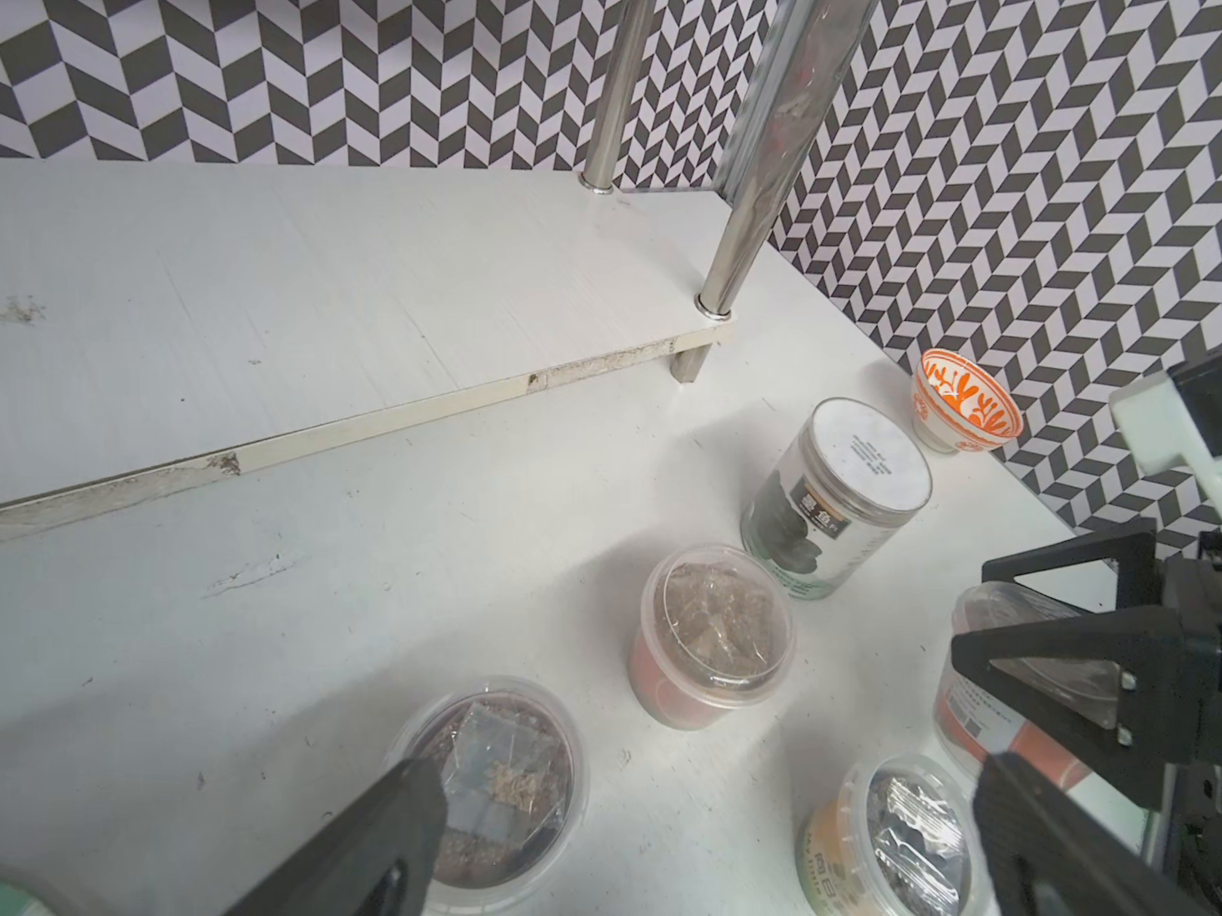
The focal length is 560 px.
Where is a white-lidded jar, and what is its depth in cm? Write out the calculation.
Pixel: (848, 483)
Edges: (786, 451), (880, 545)
Size in the image = √((880 − 786)² + (545 − 451)²) = 133 px
Real size ≈ 7.5 cm
Distance = focal length × real size / size in the image = 560 × 7.5 / 133 = 31.6 cm
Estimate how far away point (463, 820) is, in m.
0.18
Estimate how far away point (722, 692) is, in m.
0.25
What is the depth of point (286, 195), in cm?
32.5
